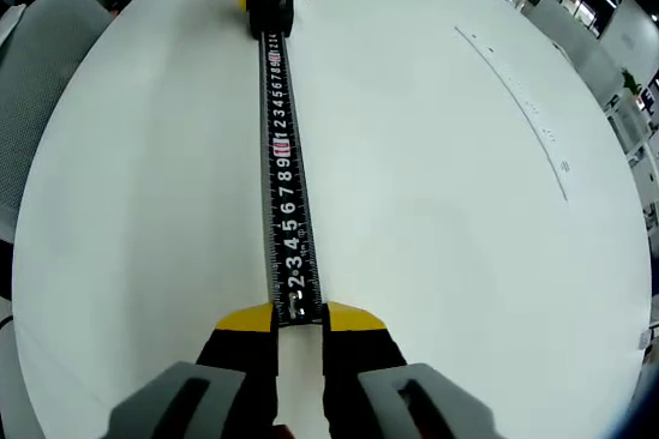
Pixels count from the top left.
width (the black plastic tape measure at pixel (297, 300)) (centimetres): 2.4
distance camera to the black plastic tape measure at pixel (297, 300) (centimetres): 11.4
